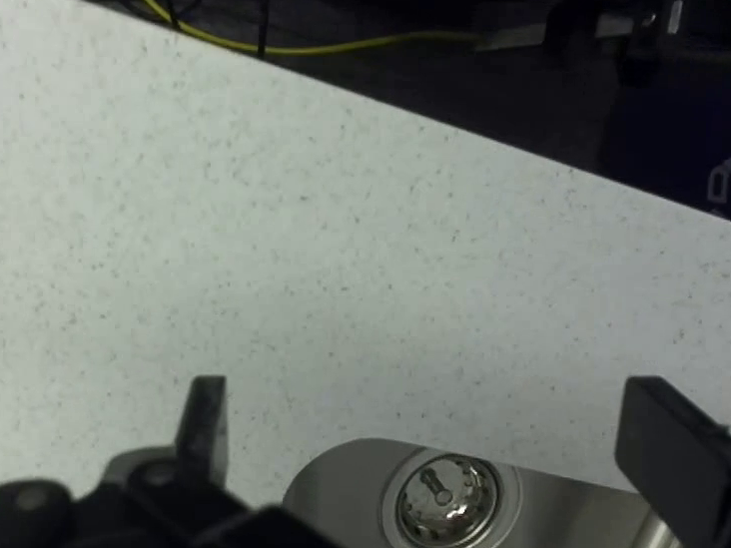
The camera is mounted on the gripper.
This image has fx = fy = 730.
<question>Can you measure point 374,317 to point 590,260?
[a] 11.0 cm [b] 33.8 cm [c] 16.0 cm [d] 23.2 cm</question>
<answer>[a]</answer>
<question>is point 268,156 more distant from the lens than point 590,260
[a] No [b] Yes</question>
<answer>[a]</answer>
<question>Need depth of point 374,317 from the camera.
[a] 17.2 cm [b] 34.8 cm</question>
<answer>[b]</answer>
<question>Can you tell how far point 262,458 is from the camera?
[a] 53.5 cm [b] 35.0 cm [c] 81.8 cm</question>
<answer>[b]</answer>
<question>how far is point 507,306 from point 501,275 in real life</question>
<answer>1.6 cm</answer>
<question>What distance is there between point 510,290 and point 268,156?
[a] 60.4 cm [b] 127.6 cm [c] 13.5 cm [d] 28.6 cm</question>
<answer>[c]</answer>
